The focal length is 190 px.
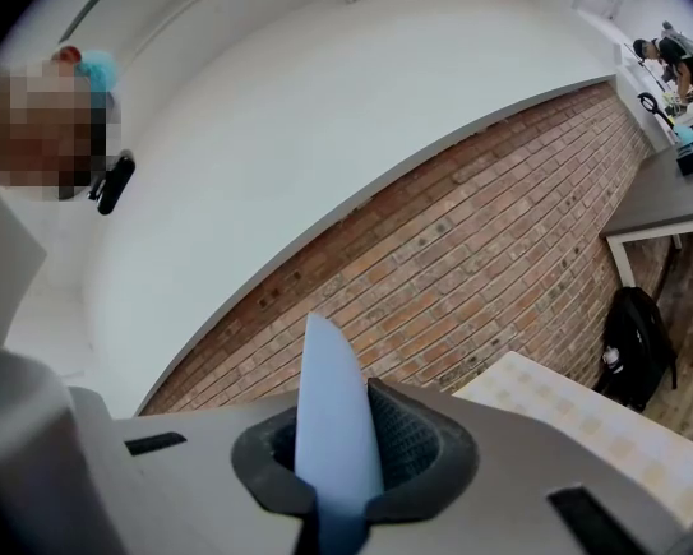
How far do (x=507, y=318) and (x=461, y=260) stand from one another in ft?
0.99

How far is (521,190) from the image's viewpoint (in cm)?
59.7

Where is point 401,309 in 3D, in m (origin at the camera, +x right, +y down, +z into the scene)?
(0.204, 0.119, 0.693)

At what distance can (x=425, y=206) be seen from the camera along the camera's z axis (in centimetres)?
68.2

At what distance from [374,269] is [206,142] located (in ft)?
3.48

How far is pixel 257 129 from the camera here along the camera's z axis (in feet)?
2.28

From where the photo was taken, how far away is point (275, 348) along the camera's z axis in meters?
0.80

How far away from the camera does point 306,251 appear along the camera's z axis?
2.536 feet

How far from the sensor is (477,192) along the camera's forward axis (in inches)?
25.17

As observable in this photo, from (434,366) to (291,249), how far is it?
2.293 feet

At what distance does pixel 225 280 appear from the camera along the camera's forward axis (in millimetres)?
702

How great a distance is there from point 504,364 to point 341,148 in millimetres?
903

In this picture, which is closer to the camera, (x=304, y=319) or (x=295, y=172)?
(x=295, y=172)

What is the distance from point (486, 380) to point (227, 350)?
3.614 feet

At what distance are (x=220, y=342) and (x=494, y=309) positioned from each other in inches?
49.51

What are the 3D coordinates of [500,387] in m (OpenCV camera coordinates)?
(0.430, 0.308, 0.402)

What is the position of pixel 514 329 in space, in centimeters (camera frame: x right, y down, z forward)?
(66.7, 20.6, 59.6)

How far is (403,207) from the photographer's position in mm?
699

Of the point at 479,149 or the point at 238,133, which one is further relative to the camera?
the point at 238,133

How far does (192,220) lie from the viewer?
0.76 m
